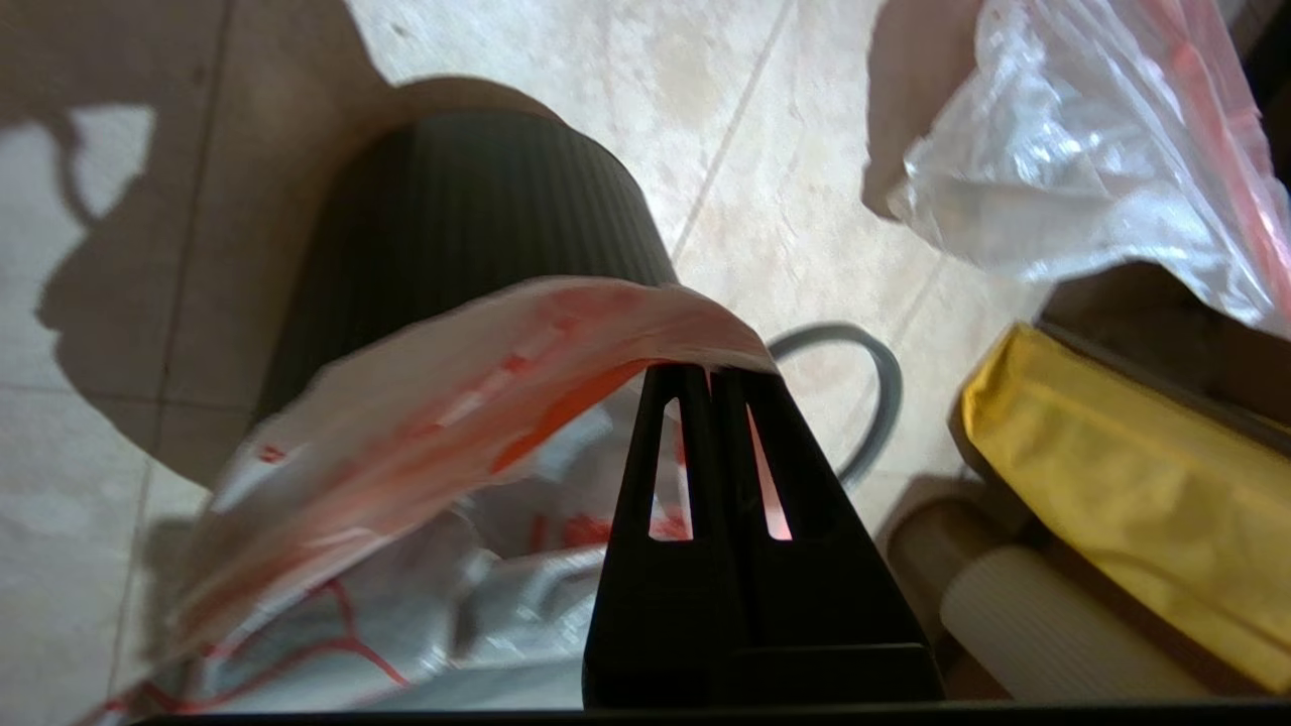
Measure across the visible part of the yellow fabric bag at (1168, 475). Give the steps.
True size: about 19.2 cm
Opposite edges: (1103, 571), (1207, 419)
Apparent size = sqrt((1207 - 1103)^2 + (571 - 419)^2) = 184 px
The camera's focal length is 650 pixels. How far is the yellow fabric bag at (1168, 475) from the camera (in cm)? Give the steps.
Depth = focal length * true size / apparent size = 650 * 19.2 / 184 = 67.8 cm
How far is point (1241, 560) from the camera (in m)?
0.573
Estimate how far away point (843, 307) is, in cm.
61.6
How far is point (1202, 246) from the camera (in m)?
0.392
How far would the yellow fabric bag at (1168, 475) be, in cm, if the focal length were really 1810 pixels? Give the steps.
Depth = focal length * true size / apparent size = 1810 * 19.2 / 184 = 188.9 cm
